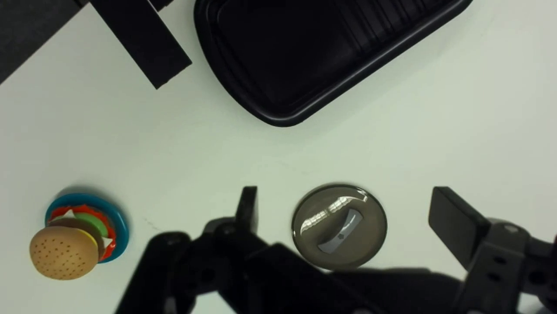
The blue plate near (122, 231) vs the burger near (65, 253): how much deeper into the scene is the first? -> around 5.8 centimetres
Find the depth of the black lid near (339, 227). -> around 38.2 centimetres
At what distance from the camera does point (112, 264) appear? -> around 41.5 centimetres
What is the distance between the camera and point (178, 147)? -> around 36.6 centimetres
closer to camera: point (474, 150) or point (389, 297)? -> point (389, 297)
